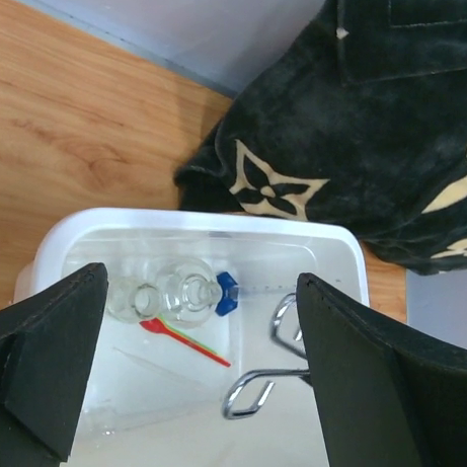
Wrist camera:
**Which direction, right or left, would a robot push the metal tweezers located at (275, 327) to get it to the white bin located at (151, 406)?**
Left.

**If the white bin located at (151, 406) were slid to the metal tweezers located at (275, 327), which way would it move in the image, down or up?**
Up.

